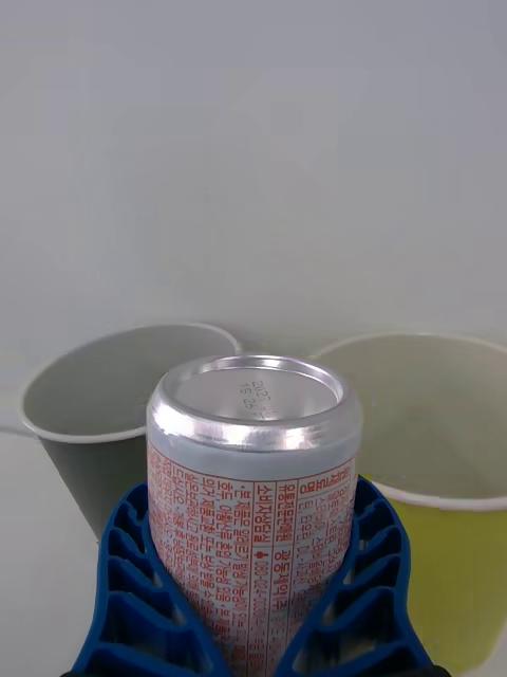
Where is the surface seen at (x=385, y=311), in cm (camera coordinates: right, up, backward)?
(12.6, 2.6, -39.3)

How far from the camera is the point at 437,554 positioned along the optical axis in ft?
0.80

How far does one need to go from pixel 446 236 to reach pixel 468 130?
0.08m

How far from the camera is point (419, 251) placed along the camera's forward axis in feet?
1.19

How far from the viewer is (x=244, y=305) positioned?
43.4 centimetres

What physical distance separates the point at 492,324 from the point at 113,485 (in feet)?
1.17

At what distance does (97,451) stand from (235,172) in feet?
0.89

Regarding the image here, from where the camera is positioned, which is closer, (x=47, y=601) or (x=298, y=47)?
(x=298, y=47)

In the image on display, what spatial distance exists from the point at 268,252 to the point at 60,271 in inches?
10.31

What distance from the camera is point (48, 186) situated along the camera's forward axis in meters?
0.45

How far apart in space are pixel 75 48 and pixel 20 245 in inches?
8.87

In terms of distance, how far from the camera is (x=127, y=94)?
1.270 feet

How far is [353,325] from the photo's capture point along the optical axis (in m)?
0.41

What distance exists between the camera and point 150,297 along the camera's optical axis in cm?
46.8

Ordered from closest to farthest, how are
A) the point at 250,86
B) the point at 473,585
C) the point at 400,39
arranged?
1. the point at 473,585
2. the point at 400,39
3. the point at 250,86

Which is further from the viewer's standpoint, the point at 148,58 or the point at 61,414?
the point at 61,414

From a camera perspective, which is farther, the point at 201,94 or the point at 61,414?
the point at 61,414

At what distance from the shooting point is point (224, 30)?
338mm

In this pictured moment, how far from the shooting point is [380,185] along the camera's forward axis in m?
0.35

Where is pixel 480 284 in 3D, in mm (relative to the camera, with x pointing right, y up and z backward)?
(198, 48, -357)

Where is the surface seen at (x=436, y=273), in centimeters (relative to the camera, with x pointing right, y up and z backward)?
(16.3, 5.8, -36.4)

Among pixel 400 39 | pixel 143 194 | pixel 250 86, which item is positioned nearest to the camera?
pixel 400 39

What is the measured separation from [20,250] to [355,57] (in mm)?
417
